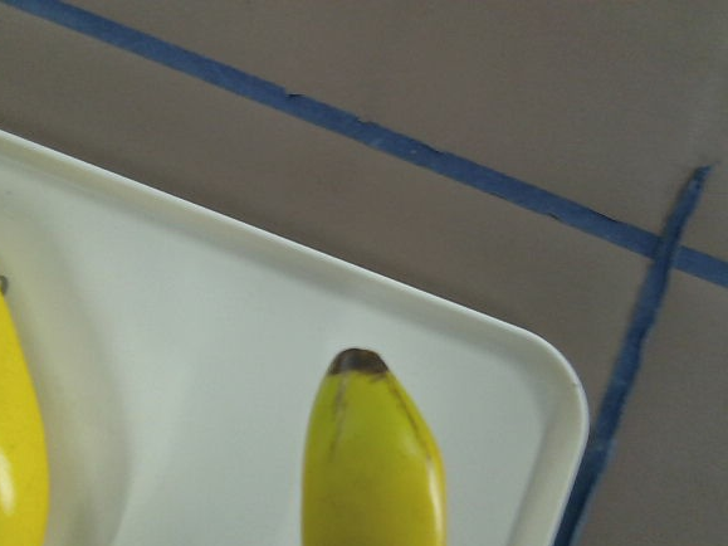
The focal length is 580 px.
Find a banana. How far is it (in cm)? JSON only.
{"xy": [374, 481], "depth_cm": 12.6}
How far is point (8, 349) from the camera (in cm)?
21.9
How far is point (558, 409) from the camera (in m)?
0.227
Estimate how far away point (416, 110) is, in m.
0.243
